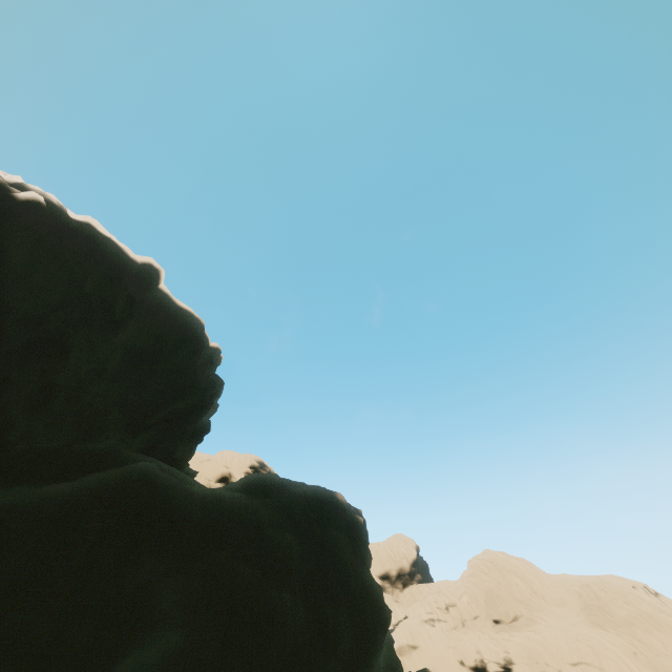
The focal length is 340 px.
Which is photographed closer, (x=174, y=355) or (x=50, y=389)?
(x=50, y=389)

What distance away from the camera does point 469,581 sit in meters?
64.3

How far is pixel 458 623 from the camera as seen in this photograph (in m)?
58.0

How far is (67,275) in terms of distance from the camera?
23.7 m

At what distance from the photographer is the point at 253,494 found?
25688 millimetres

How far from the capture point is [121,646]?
14.7 meters

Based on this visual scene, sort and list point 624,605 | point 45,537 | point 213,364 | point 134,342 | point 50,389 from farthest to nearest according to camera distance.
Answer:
point 624,605 > point 213,364 > point 134,342 > point 50,389 > point 45,537

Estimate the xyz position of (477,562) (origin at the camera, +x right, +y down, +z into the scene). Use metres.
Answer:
(28.71, 46.00, 68.31)

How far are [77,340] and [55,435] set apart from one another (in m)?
6.46

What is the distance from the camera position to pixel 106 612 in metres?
15.4

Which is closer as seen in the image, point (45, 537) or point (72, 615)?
point (72, 615)

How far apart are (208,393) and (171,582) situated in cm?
2235

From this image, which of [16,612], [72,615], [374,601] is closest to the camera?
[16,612]

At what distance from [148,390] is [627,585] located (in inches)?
2963

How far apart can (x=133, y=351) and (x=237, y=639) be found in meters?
24.1

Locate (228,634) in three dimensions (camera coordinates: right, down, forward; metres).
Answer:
(-4.48, 12.43, 13.98)

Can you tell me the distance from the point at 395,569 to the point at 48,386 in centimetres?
7970

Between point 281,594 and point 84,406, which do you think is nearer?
point 281,594

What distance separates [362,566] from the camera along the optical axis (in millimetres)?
20422

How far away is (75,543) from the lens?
53.3ft

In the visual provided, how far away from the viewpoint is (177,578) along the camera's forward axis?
16.6 m

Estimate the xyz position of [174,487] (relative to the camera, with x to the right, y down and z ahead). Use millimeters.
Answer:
(-10246, 9645, 21359)

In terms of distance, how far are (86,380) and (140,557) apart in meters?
14.3
